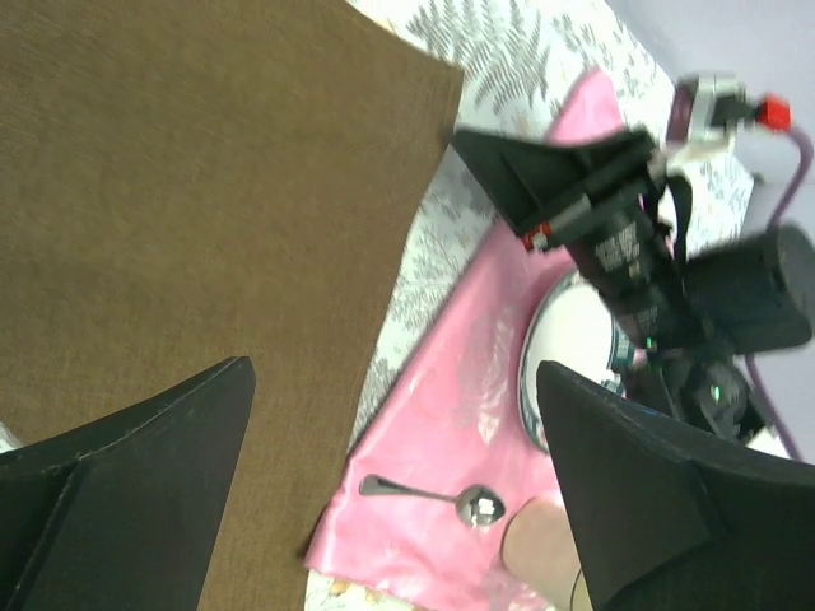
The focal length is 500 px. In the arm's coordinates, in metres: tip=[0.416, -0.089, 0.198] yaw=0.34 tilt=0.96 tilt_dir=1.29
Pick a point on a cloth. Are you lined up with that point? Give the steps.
Cloth: pixel (219, 166)
Spot straight below the gripper: (202, 305)
Error right in the image ~ 0.012 m
Error up in the image ~ 0.078 m
Image right, in the arm's axes = (cos(yaw), sin(yaw)) = (cos(0.34), sin(0.34)) = (0.943, 0.333)
Image up, in the arm's axes = (-sin(yaw), cos(yaw)) = (-0.333, 0.943)
Move = error right * image right + error up * image up = 0.012 * (0.943, 0.333) + 0.078 * (-0.333, 0.943) = (-0.015, 0.078) m
Target = tip + move = (0.416, -0.089) + (-0.015, 0.078) = (0.401, -0.011) m
Distance to move = sqrt((-0.015)**2 + 0.078**2) = 0.079 m
Lined up (within 0.02 m)? 0.079 >= 0.02, so no
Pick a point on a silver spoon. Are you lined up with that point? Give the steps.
Silver spoon: pixel (479, 508)
Spot straight below the gripper: (202, 305)
Error right in the image ~ 0.233 m
Error up in the image ~ -0.205 m
Image right, in the arm's axes = (cos(yaw), sin(yaw)) = (cos(0.34), sin(0.34)) = (0.943, 0.333)
Image up, in the arm's axes = (-sin(yaw), cos(yaw)) = (-0.333, 0.943)
Move = error right * image right + error up * image up = 0.233 * (0.943, 0.333) + (-0.205) * (-0.333, 0.943) = (0.288, -0.116) m
Target = tip + move = (0.416, -0.089) + (0.288, -0.116) = (0.704, -0.205) m
Distance to move = sqrt(0.288**2 + (-0.116)**2) = 0.310 m
Lined up (within 0.02 m)? 0.310 >= 0.02, so no
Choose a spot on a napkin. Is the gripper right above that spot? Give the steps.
Napkin: pixel (446, 433)
Spot straight below the gripper: (202, 305)
Error right in the image ~ 0.194 m
Error up in the image ~ -0.125 m
Image right, in the arm's axes = (cos(yaw), sin(yaw)) = (cos(0.34), sin(0.34)) = (0.943, 0.333)
Image up, in the arm's axes = (-sin(yaw), cos(yaw)) = (-0.333, 0.943)
Move = error right * image right + error up * image up = 0.194 * (0.943, 0.333) + (-0.125) * (-0.333, 0.943) = (0.225, -0.053) m
Target = tip + move = (0.416, -0.089) + (0.225, -0.053) = (0.641, -0.142) m
Distance to move = sqrt(0.225**2 + (-0.053)**2) = 0.231 m
Lined up (within 0.02 m)? 0.231 >= 0.02, so no
